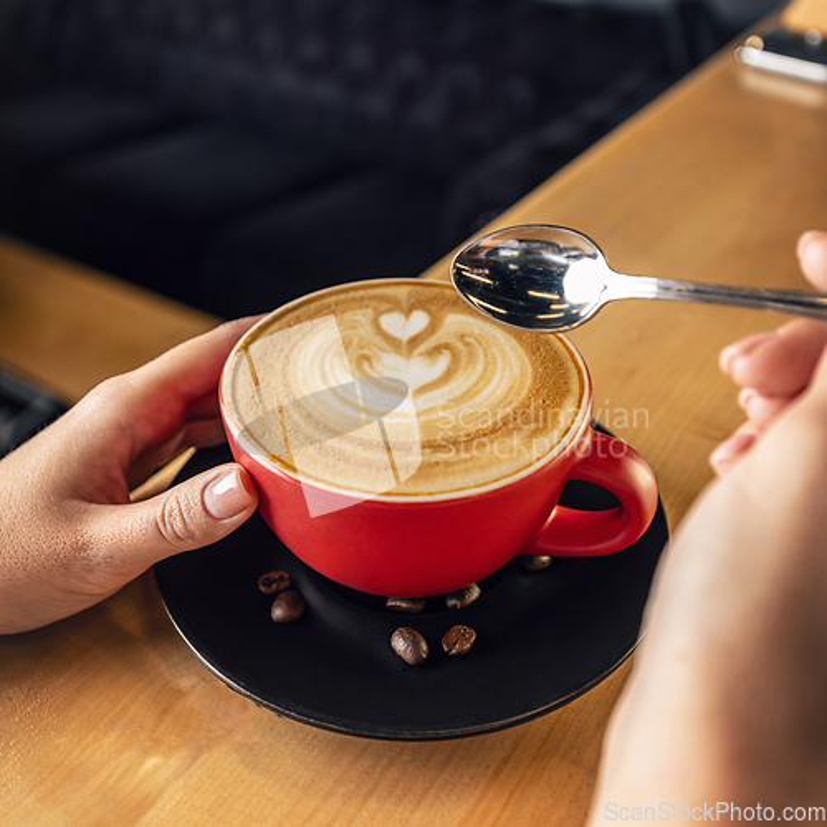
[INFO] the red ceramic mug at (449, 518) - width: 11 cm
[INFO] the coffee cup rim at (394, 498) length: 11 cm
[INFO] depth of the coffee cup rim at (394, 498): 31 cm
